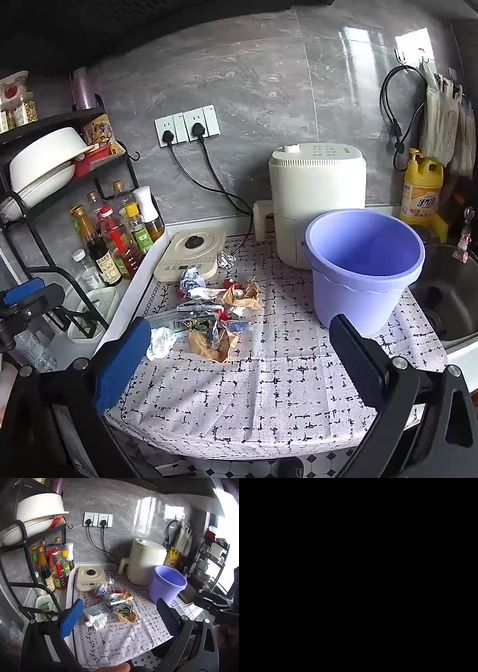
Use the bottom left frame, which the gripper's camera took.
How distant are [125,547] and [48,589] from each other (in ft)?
1.831

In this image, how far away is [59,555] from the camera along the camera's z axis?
41.9 cm

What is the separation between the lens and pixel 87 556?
0.593 metres

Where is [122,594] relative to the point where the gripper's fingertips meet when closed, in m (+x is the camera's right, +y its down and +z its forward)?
(0.013, 0.059, 0.285)

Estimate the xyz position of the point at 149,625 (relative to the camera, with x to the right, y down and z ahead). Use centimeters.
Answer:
(13.1, 23.0, 34.3)

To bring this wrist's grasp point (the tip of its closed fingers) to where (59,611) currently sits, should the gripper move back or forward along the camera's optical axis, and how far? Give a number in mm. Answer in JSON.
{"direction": "forward", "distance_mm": 104}

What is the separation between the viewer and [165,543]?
718 millimetres

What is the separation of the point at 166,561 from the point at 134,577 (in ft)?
1.393

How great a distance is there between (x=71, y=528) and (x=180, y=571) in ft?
3.386

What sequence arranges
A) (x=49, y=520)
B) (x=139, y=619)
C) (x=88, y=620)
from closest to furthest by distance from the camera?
1. (x=49, y=520)
2. (x=88, y=620)
3. (x=139, y=619)

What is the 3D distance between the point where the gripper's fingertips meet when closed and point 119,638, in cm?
26.0

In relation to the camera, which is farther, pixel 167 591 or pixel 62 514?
pixel 167 591

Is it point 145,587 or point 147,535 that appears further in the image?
point 147,535

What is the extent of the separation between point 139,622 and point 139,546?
372mm

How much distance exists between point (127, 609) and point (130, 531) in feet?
1.636

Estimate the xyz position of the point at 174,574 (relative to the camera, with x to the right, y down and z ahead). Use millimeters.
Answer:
(334, 7, 486)

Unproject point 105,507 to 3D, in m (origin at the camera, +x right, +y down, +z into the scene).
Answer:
(-0.086, -0.398, 0.446)

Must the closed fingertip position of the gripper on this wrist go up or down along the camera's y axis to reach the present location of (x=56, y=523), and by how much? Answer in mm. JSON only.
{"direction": "up", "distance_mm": 235}

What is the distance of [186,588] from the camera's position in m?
0.717

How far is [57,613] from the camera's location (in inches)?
9.61

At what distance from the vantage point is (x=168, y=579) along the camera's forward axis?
521mm

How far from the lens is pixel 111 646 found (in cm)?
25.2

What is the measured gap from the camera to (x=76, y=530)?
475mm

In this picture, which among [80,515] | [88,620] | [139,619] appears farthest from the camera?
[80,515]

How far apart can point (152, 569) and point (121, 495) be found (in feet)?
1.669

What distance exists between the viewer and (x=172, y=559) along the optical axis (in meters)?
0.748

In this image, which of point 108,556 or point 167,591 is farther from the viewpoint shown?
point 108,556
